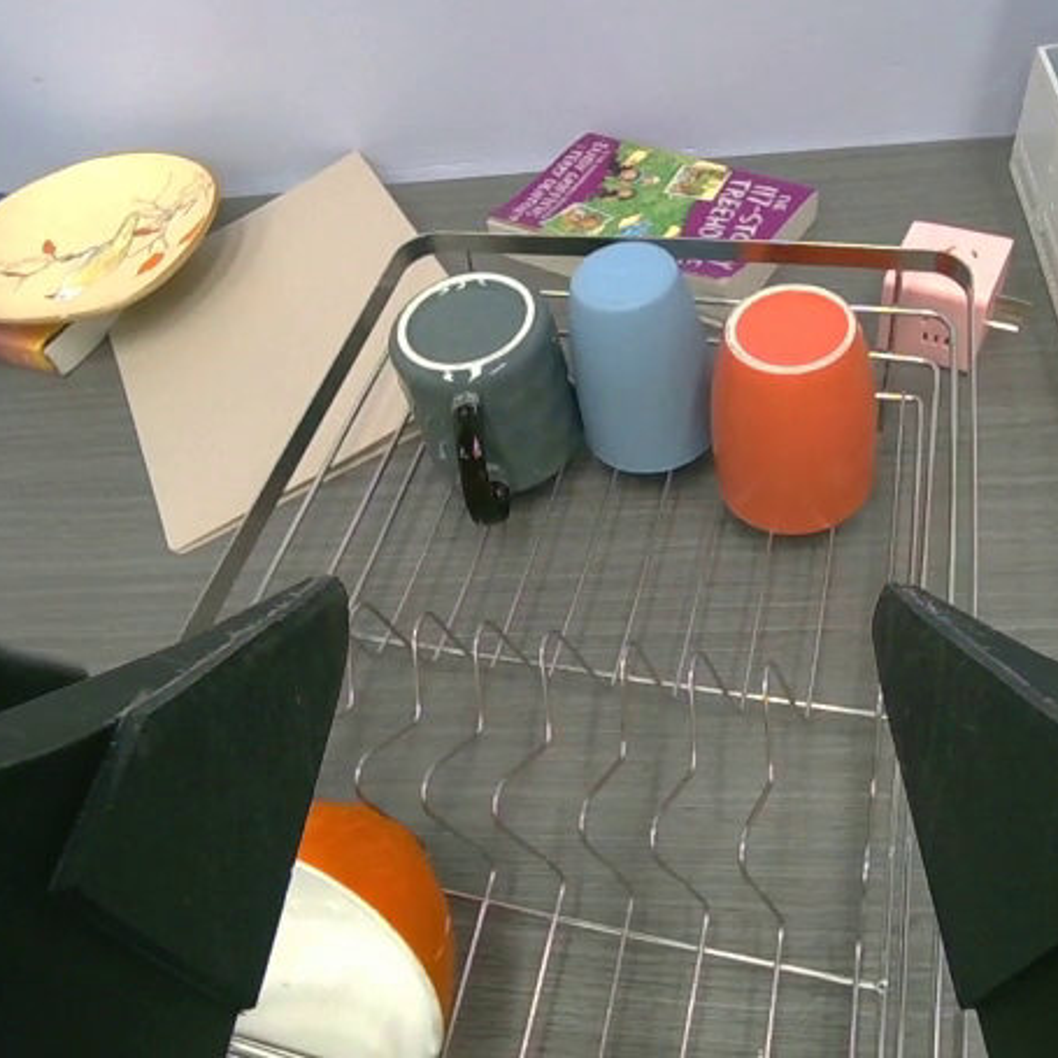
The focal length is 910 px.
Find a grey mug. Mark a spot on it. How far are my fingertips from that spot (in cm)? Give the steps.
Where the fingertips would meet: pixel (607, 609), depth ≈ 14.9 cm
Grey mug: pixel (473, 342), depth ≈ 44.4 cm
Forward = object depth − fingertip depth = 44.4 − 14.9 = 29.5 cm
Right of the fingertips ≈ -7.1 cm
Down from the fingertips ≈ -9.4 cm
Total distance = √(forward² + right² + down²) = √(29.5² + (-7.1)² + (-9.4)²) = 31.8 cm
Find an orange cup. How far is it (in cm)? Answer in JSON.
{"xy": [794, 377], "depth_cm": 38.7}
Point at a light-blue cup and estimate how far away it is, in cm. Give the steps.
Location: (638, 349)
Edges: (631, 240), (651, 474)
Span in pixels = √((651 − 631)² + (474 − 240)²) = 235 px
True span ≈ 12.3 cm
Distance = focal length × true span ÷ span in pixels = 910 × 12.3 ÷ 235 = 47.6 cm
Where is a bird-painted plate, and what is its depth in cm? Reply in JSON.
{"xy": [75, 245], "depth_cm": 69.3}
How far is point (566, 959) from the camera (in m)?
0.38
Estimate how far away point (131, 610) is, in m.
0.52
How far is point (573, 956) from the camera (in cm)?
37.8
